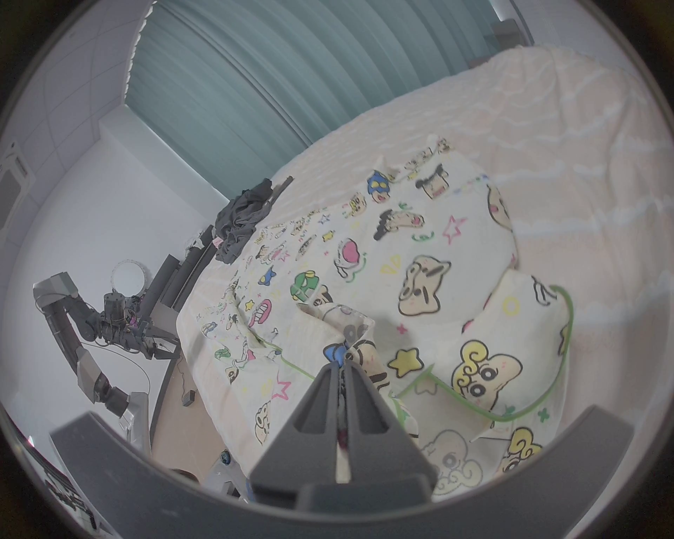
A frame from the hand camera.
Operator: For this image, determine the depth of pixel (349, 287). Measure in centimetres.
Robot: 19 centimeters
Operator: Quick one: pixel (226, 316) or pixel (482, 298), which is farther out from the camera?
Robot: pixel (226, 316)
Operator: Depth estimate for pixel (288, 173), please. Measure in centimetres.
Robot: 95 centimeters
